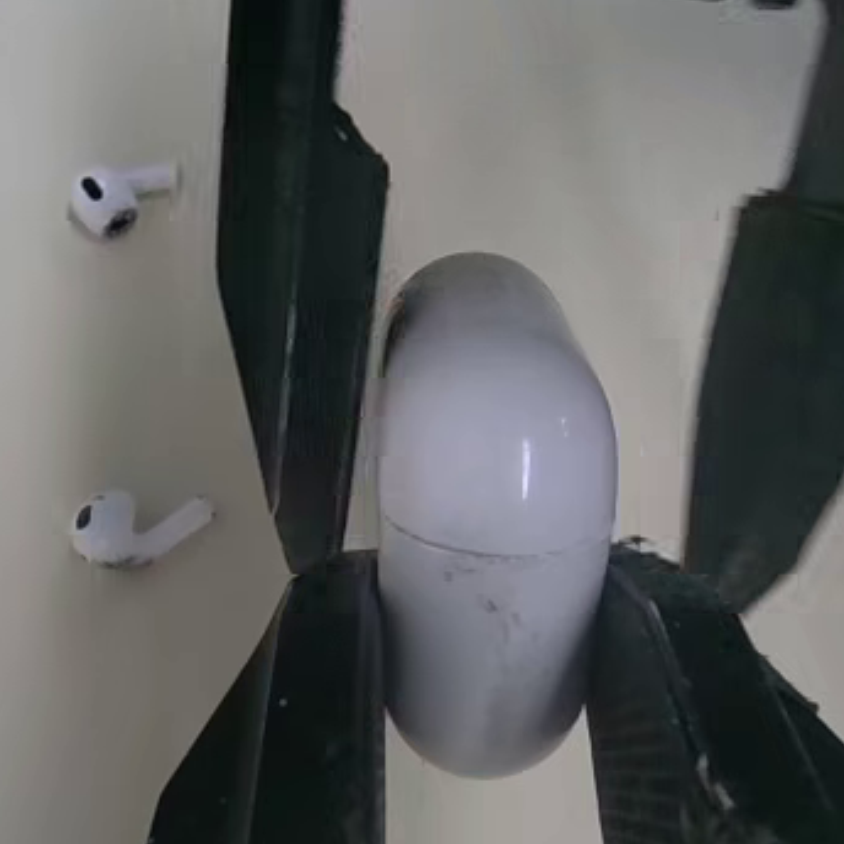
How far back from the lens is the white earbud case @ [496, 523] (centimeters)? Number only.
7.7
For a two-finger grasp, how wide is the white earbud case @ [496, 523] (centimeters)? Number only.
2.0
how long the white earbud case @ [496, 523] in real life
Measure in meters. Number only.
0.052
